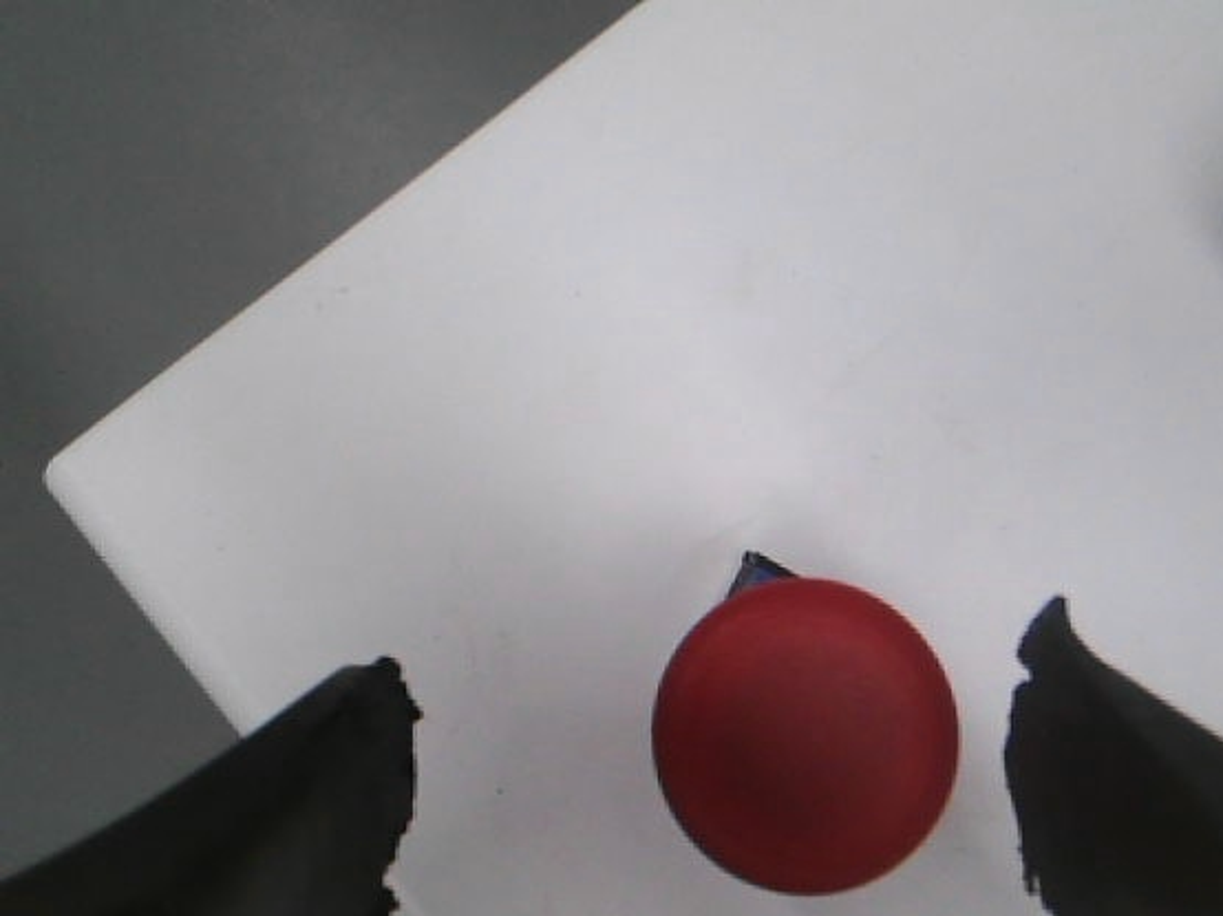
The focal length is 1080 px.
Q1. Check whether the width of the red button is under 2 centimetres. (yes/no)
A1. No

